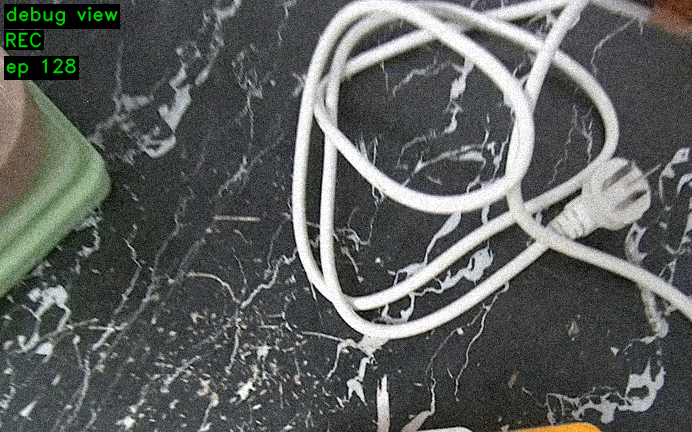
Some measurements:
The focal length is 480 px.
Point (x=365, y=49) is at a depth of 0.33 metres.
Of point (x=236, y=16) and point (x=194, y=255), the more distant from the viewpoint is point (x=236, y=16).
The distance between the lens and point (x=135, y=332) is 0.29 metres.
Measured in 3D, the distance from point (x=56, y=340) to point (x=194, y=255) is 0.09 metres.
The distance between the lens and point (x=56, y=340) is 0.30 metres.
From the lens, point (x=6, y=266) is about 0.30 metres away.
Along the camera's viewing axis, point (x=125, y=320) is 0.29 metres out.
